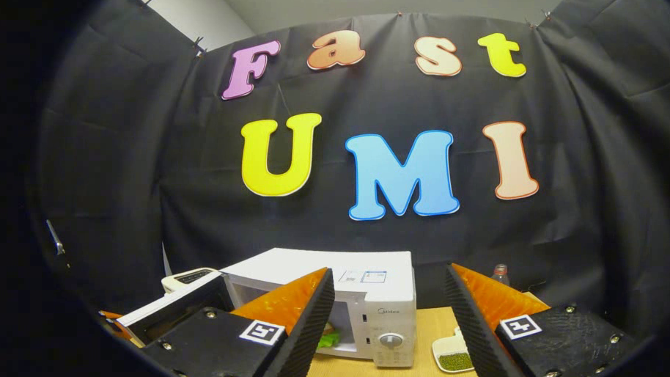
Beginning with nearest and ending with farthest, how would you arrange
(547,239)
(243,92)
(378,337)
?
(378,337) → (547,239) → (243,92)

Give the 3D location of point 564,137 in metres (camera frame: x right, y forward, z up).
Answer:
(0.803, 0.518, 0.193)

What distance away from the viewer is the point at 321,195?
2.515ft

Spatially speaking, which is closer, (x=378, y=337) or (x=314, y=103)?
(x=378, y=337)

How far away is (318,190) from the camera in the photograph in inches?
30.32

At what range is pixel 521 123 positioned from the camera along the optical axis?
0.601 m

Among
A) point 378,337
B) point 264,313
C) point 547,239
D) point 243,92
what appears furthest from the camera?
point 243,92

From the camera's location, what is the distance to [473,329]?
0.076m

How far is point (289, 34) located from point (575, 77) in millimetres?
1262

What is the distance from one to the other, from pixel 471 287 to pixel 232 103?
1054 millimetres

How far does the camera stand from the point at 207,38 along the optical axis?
152.9 centimetres

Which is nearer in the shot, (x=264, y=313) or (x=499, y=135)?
(x=264, y=313)

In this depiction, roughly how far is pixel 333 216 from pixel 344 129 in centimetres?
32.4

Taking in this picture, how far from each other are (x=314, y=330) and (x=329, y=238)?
660mm

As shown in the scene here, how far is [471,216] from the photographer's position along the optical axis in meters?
0.635

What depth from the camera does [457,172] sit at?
663 mm

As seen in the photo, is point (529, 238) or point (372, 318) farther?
point (529, 238)

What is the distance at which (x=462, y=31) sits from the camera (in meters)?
0.685

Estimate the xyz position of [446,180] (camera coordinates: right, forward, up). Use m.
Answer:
(0.341, 0.668, 0.024)

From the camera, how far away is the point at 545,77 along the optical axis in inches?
21.81

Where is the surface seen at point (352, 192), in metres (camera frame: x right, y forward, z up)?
(0.056, 0.740, -0.015)

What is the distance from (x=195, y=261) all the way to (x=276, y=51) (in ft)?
3.646

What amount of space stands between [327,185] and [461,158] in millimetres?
446
